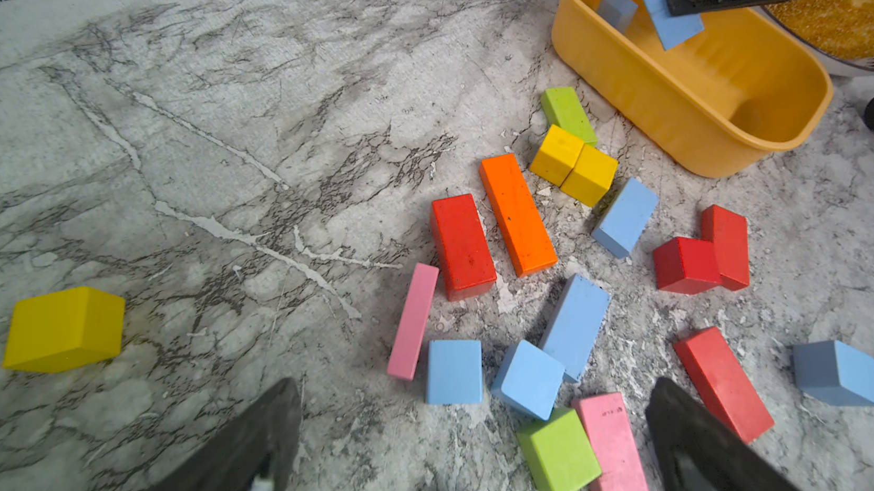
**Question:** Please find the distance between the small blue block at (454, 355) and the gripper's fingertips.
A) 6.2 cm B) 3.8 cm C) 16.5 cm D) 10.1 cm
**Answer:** D

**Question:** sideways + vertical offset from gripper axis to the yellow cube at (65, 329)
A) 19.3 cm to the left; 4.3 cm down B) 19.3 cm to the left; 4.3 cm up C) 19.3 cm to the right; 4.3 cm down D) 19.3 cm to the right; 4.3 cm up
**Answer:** A

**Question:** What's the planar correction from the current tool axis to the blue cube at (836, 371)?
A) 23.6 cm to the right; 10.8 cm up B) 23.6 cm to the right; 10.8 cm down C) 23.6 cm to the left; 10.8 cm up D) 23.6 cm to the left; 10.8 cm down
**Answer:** B

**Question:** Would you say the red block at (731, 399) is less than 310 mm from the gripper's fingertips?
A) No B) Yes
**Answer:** B

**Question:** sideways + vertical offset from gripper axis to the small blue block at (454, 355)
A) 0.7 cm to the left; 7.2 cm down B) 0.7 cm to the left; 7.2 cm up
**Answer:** A

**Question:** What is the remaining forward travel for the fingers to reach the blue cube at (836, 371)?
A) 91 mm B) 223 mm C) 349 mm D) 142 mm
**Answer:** A

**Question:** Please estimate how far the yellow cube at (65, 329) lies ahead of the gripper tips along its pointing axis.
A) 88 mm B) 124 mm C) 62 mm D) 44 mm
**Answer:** C

